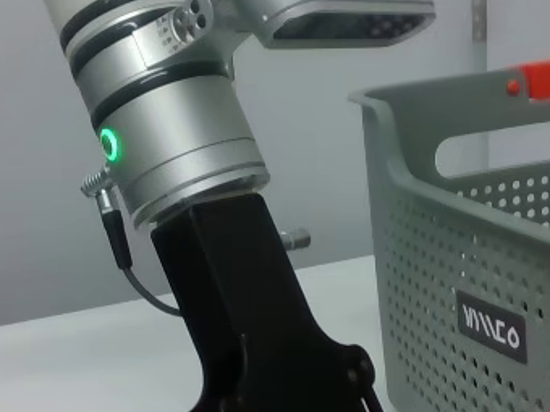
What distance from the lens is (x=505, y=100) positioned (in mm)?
633

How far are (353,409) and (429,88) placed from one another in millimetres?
270

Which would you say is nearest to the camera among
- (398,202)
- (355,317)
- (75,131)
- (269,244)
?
(269,244)

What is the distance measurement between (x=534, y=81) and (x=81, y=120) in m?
0.460

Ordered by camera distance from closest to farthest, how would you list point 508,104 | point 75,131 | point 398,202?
point 398,202 < point 508,104 < point 75,131

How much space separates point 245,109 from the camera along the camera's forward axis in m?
0.968

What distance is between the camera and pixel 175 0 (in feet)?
1.382

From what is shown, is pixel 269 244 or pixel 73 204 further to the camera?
pixel 73 204

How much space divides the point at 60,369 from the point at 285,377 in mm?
378

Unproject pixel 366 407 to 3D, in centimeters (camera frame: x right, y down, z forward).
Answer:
(3.8, 8.3, 40.4)

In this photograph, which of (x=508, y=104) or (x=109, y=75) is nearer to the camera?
(x=109, y=75)

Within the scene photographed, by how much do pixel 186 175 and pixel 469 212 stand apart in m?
0.130

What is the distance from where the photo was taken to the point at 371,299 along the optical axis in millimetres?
812

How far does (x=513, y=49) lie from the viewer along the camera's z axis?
91.8 cm

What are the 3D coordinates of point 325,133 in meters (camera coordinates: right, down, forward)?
(0.051, -0.073, 0.987)

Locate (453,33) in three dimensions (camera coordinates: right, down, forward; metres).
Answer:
(0.174, -0.169, 0.973)

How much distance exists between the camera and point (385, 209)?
547 mm

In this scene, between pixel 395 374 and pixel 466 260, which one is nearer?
pixel 466 260

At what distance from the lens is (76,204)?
953 millimetres

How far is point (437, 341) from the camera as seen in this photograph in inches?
20.07

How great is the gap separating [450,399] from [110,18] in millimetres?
257

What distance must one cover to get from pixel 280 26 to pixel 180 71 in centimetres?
5.9

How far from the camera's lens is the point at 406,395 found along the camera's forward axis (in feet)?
1.852
